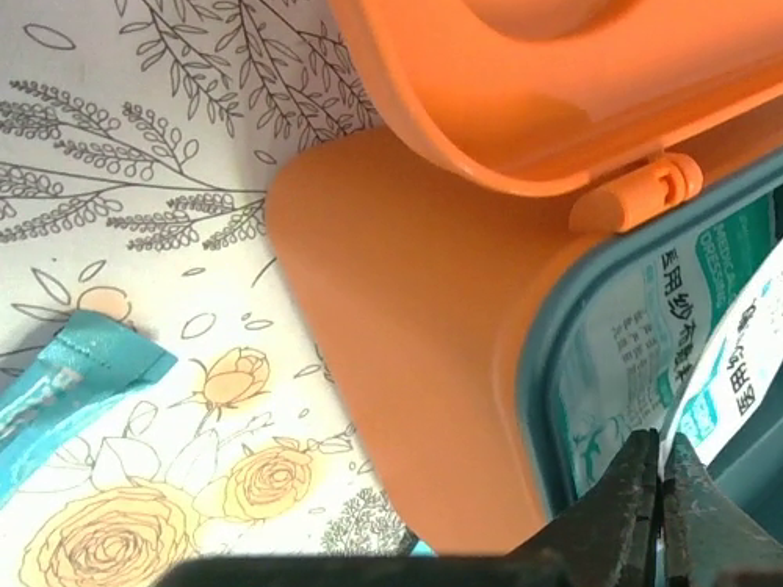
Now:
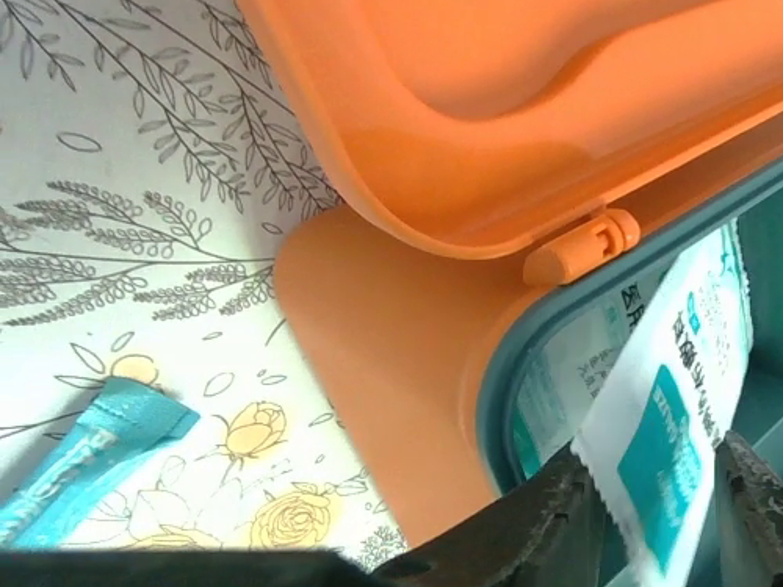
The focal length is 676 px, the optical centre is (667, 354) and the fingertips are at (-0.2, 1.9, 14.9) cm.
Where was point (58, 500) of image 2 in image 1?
[13, 443]
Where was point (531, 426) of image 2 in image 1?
[562, 389]
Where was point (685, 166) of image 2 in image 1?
[746, 114]
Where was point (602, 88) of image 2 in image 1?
[660, 20]
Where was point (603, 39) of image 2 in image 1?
out of view
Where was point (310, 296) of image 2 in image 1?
[309, 233]
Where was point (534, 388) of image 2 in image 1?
[569, 347]
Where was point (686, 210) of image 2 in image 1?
[747, 162]
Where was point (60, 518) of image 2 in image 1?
[15, 464]
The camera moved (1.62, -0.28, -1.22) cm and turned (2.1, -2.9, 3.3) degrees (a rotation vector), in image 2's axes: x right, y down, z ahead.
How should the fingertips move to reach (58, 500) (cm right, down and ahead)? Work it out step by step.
Same point in image 1: (13, 443)
Lens distortion: too large to triangulate
Depth ≈ 17.5 cm
Right of the camera ≈ -16.0 cm
Down from the camera ≈ 3.8 cm
From the fingertips = (right, down, depth) − fingertips = (-16.0, 3.8, 17.5) − (-0.2, 1.9, 14.9) = (-15.8, 1.9, 2.6) cm
Between the fingers? no
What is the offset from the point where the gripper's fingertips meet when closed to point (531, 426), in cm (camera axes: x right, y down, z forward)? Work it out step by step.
Same point in image 1: (562, 389)
Lens distortion: small
Without the rotation = (562, 389) rotated by (-2.1, 2.9, -3.3) degrees = (599, 419)
Shift in x = 599 − 531 = 68 px
Pixels from centre = 599 − 667 = -68 px
Depth = (focal length × move right − pixels from centre × move ahead) ÷ shift = (676 × 1.62 − (-68) × (-1.22)) ÷ 68 = (1095.12 − 82.96) ÷ 68 = 1012.16 ÷ 68 = 14.9 cm
Right of the camera = (x − centre x) × depth ÷ focal length = (531 − 667) × 14.9 ÷ 676 = -3.0 cm
Down from the camera = (y − centre y) × depth ÷ focal length = (426 − 354) × 14.9 ÷ 676 = 1.6 cm
From the fingertips = (right, down, depth) − fingertips = (-3.0, 1.6, 14.9) − (-0.2, 1.9, 14.9) = (-2.8, -0.3, 0.0) cm
Between the fingers? maybe
